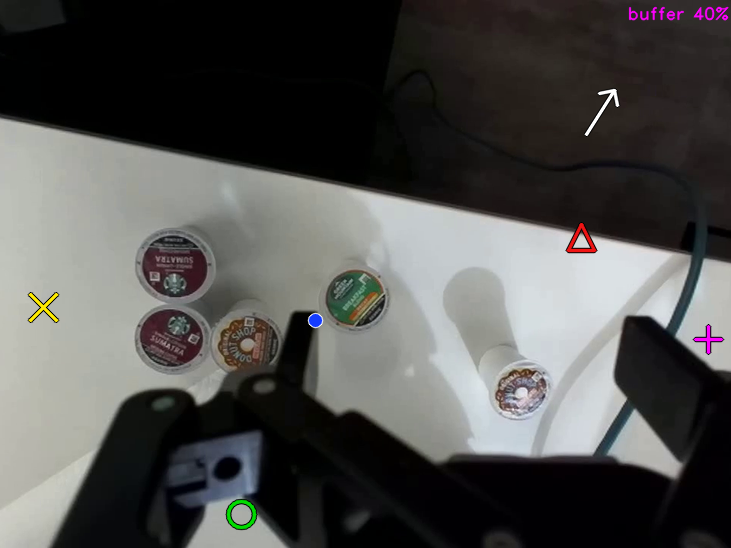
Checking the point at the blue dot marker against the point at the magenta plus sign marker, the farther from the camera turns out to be the point at the magenta plus sign marker.
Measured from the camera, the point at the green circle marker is 45.6 cm away.
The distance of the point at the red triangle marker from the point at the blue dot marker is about 34.9 cm.
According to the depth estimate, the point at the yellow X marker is 39.6 cm from the camera.
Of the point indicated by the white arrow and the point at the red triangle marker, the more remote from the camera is the point indicated by the white arrow.
